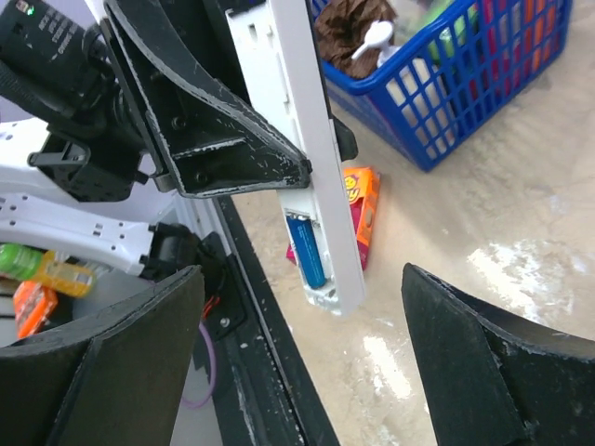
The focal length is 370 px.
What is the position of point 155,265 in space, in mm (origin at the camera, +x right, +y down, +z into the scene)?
(-200, 49, 488)

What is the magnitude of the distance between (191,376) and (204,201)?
34.1 centimetres

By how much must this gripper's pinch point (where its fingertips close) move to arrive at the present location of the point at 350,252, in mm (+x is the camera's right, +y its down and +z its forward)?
(24, -6, 34)

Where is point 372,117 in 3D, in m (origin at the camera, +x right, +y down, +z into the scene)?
(0.080, -0.131, 0.431)

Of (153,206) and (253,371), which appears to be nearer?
(253,371)

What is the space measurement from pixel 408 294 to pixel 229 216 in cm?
57.7

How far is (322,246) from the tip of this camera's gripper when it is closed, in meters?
0.034

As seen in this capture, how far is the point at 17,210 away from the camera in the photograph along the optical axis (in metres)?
0.422

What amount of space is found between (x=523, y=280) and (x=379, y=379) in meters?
0.187

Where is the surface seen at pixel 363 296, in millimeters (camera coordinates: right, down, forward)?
(32, 37, 198)

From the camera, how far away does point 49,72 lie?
0.721ft

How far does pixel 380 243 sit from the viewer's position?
1.585 feet

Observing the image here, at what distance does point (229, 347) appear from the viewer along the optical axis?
540 millimetres

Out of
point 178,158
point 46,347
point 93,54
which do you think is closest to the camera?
point 46,347

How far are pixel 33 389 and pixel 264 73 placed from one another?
5.02 inches

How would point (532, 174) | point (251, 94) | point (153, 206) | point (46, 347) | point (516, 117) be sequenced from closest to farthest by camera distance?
point (46, 347)
point (251, 94)
point (532, 174)
point (516, 117)
point (153, 206)

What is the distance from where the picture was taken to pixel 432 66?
0.350 m

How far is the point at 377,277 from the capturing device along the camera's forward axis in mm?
464

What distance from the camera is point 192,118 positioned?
0.611 feet

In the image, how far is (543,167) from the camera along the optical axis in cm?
41.0

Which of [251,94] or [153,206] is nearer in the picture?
[251,94]

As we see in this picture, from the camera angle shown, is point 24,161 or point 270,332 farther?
point 270,332

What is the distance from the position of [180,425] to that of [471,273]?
1.478 ft

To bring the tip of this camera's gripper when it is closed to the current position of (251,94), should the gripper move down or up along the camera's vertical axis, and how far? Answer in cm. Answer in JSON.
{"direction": "up", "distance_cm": 7.6}

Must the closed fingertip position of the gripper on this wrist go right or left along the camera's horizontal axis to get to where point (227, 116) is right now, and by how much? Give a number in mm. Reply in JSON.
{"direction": "left", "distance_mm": 34}

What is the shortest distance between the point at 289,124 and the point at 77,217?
419 millimetres

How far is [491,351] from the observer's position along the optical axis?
0.078 m
